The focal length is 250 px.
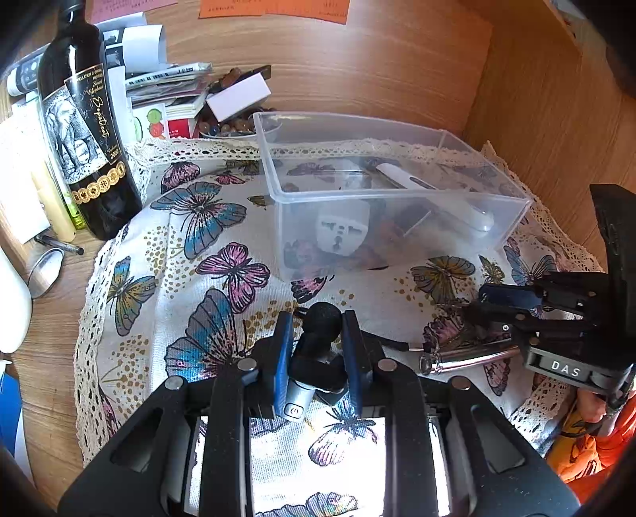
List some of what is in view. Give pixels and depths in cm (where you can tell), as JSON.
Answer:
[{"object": "dark wine bottle", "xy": [83, 131]}, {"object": "clear plastic box", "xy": [397, 195]}, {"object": "butterfly cloth", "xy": [167, 302], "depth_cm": 13.6}, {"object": "silver tube", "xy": [469, 360], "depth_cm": 12.5}, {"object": "spoon", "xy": [45, 270]}, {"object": "white box", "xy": [238, 97], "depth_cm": 22.5}]

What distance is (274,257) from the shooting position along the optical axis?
175mm

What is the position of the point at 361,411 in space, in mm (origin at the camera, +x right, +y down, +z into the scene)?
(13, 47, 63)

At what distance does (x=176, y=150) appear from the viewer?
0.697 ft

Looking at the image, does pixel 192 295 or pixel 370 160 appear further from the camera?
pixel 370 160

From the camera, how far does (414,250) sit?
18.0 cm

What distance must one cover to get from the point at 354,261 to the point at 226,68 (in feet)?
1.026

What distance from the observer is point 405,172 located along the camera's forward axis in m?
0.265

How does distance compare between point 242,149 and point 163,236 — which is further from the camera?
point 242,149

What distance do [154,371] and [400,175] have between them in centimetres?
29.4

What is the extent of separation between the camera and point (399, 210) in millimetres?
138

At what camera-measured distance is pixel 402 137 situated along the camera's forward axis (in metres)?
0.281

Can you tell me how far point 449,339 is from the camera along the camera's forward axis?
14.7 cm

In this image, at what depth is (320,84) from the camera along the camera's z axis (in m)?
0.302

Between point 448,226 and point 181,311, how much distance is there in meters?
0.201

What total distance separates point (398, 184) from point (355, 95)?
0.634 feet

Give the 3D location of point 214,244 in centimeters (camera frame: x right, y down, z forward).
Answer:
(-7.9, -0.9, 17.4)

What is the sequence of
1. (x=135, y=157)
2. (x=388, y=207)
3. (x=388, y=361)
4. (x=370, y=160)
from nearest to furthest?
1. (x=388, y=361)
2. (x=388, y=207)
3. (x=135, y=157)
4. (x=370, y=160)
